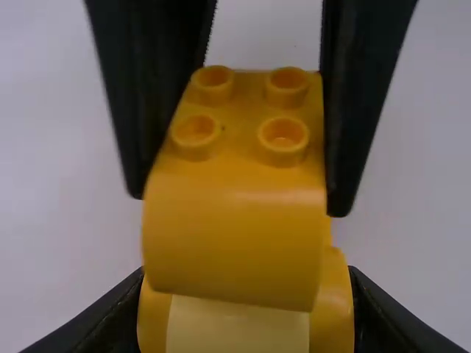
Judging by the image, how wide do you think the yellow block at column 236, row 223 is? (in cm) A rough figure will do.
Around 3cm, I'd say.
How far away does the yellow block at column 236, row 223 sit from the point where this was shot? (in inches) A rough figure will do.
The camera is 2in from the yellow block at column 236, row 223.
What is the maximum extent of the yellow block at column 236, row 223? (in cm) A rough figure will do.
I make the yellow block at column 236, row 223 about 5cm.
